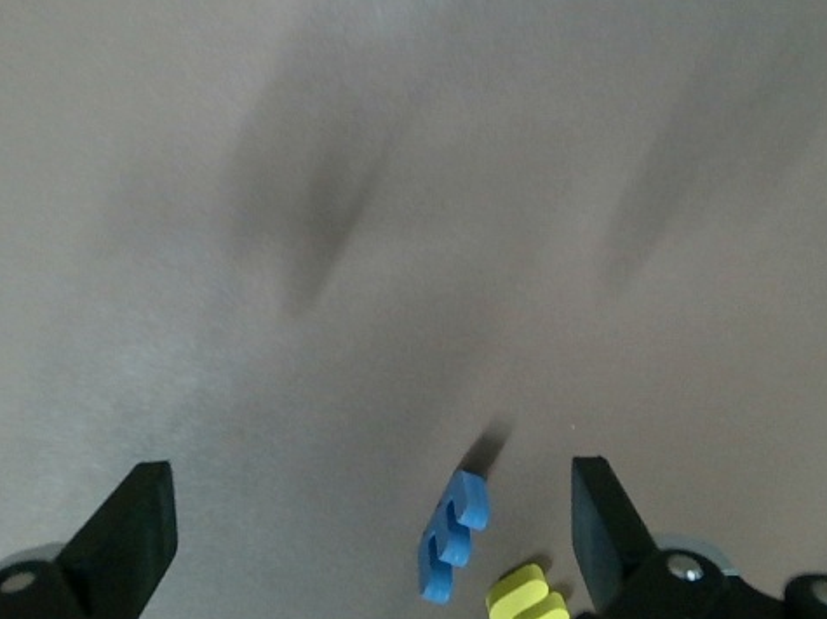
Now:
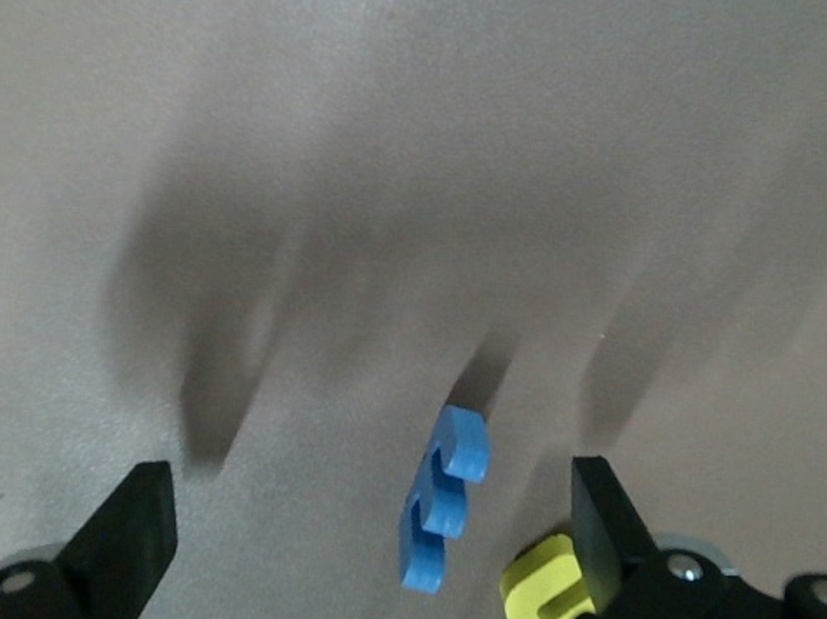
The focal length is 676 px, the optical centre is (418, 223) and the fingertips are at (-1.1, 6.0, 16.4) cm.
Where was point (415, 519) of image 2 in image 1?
[432, 550]
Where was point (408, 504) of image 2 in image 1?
[425, 537]
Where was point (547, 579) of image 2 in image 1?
[522, 597]
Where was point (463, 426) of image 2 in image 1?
[471, 488]
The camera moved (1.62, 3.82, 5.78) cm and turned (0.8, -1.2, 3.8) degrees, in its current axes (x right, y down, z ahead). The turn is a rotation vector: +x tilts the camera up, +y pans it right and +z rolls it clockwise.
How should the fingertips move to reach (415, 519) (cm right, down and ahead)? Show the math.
Match in image 1: (432, 550)
Lens distortion: small
With the camera's turn undone = (432, 550) rotated by (-0.8, 1.2, -3.8) degrees = (468, 560)
Shift in x = 468 - 415 = 53 px
Pixels from centre = 468 - 418 = 50 px
Depth = (focal length * move right - pixels from centre * move ahead) / shift = (676 * 1.62 - 50 * 5.78) / 53 = (1095.12 - 289) / 53 = 806.12 / 53 = 15.2 cm
Right of the camera = (x - centre x) * depth / focal length = (415 - 418) * 15.2 / 676 = -0.1 cm
Down from the camera = (y - centre y) * depth / focal length = (519 - 223) * 15.2 / 676 = 6.7 cm
From the fingertips = (right, down, depth) - fingertips = (-0.1, 6.7, 15.2) - (-1.1, 6.0, 16.4) = (1.0, 0.7, -1.2) cm
Would closing now pinch that exact spot? yes
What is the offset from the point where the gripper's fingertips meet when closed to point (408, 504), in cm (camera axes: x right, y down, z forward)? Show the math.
Match in image 1: (425, 537)
Lens distortion: small
With the camera's turn undone = (425, 537) rotated by (-0.8, 1.2, -3.8) degrees = (461, 547)
Shift in x = 461 - 408 = 53 px
Pixels from centre = 461 - 418 = 43 px
Depth = (focal length * move right - pixels from centre * move ahead) / shift = (676 * 1.62 - 43 * 5.78) / 53 = (1095.12 - 248.54) / 53 = 846.58 / 53 = 16.0 cm
Right of the camera = (x - centre x) * depth / focal length = (408 - 418) * 16.0 / 676 = -0.2 cm
Down from the camera = (y - centre y) * depth / focal length = (504 - 223) * 16.0 / 676 = 6.7 cm
From the fingertips = (right, down, depth) - fingertips = (-0.2, 6.7, 16.0) - (-1.1, 6.0, 16.4) = (0.9, 0.7, -0.4) cm
Would closing now pinch that exact spot? yes
